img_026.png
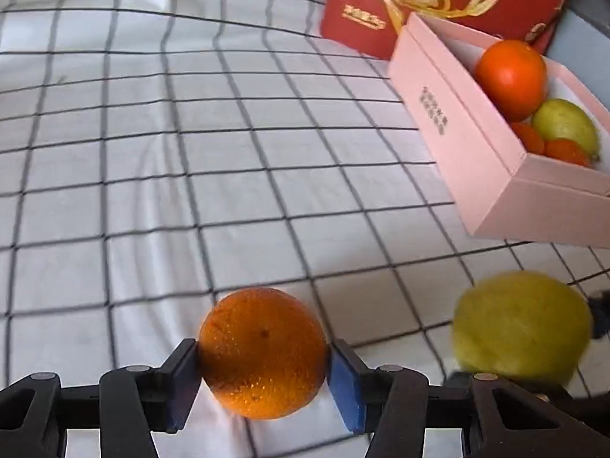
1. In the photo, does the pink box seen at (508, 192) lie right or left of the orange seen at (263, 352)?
Right.
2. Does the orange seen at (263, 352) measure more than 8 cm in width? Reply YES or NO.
NO.
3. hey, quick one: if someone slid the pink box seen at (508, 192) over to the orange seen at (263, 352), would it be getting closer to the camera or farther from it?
Closer.
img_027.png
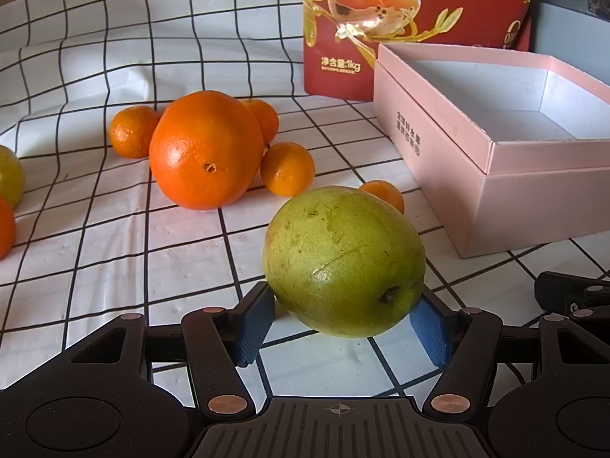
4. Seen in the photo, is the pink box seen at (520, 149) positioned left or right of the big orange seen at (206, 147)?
Right.
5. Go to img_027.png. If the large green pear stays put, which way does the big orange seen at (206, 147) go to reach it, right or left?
Right.
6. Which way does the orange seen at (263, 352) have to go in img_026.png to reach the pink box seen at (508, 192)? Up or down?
Up.
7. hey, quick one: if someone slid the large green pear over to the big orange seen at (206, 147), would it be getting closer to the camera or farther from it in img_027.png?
Farther.
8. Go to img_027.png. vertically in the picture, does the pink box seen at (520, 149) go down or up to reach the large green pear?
Down.
